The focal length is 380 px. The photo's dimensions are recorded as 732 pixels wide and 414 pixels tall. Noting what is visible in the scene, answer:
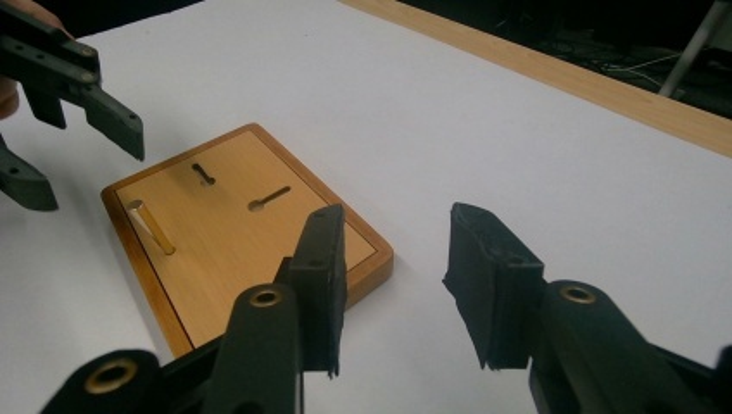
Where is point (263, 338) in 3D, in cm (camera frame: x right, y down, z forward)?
(-1.6, 2.0, 5.7)

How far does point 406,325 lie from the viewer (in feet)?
0.674

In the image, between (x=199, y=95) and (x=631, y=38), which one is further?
(x=631, y=38)

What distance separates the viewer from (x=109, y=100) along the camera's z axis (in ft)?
0.658

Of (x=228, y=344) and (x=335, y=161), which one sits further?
(x=335, y=161)

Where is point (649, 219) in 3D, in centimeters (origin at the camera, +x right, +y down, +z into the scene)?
(19.2, 0.9, 25.1)

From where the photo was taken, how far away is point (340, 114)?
1.113 ft

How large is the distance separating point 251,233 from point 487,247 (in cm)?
17.5

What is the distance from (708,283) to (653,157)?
0.116 meters

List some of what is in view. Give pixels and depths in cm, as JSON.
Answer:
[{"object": "pin", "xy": [151, 226], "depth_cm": 21.2}, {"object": "board", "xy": [233, 237], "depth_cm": 22.3}]

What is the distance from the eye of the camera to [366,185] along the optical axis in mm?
279

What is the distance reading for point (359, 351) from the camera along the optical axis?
0.197 metres

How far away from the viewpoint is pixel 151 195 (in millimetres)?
249

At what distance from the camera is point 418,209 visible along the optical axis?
0.262 m

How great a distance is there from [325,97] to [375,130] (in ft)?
0.232

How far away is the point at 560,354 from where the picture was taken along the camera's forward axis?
0.058 metres

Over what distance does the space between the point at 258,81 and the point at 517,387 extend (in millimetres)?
346

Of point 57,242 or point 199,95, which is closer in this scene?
point 57,242
